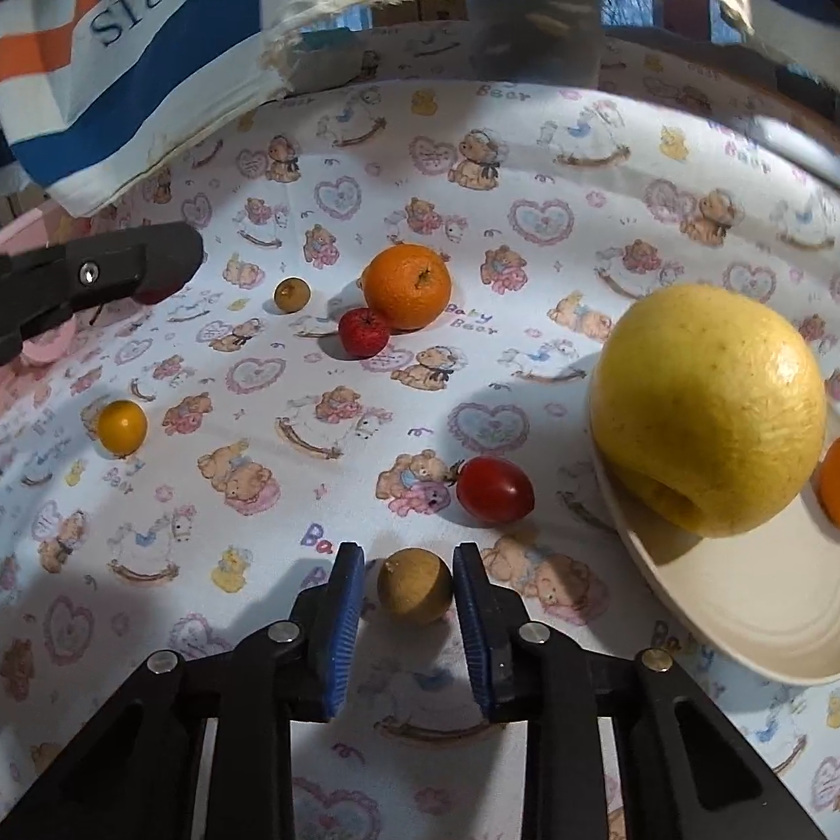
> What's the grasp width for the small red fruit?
1.1 in
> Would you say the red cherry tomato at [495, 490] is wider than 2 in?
no
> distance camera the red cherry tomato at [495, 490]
5.4 in
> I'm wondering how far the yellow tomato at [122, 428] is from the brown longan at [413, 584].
6.4 in
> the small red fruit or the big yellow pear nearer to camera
the big yellow pear
